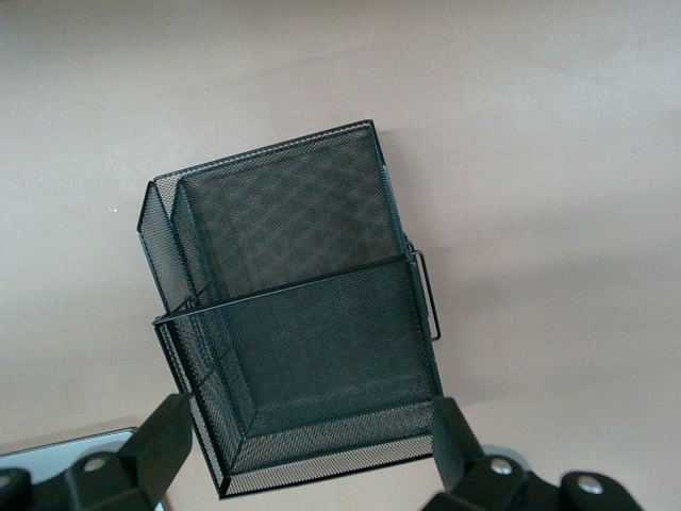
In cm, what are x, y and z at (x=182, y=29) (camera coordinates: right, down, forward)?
(-18.6, -26.4, 47.3)

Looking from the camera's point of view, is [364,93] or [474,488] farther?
[364,93]

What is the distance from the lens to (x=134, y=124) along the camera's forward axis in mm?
495

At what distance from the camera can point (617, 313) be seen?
525mm

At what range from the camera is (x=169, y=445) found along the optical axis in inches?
5.12

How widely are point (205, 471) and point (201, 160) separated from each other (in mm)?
435

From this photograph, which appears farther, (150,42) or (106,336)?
(106,336)

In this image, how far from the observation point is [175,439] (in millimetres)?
134

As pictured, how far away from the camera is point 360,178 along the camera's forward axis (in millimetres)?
500

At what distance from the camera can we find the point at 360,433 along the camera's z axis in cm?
44.5

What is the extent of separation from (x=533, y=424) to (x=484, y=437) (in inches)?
2.70

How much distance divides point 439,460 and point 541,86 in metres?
0.472

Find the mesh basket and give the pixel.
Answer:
[309, 319]

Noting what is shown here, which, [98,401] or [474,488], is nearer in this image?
[474,488]

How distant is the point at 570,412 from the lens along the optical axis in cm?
55.5

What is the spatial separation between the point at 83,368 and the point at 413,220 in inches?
19.26

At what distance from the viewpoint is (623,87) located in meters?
0.472

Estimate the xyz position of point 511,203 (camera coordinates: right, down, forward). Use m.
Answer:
(0.205, -0.065, 0.502)
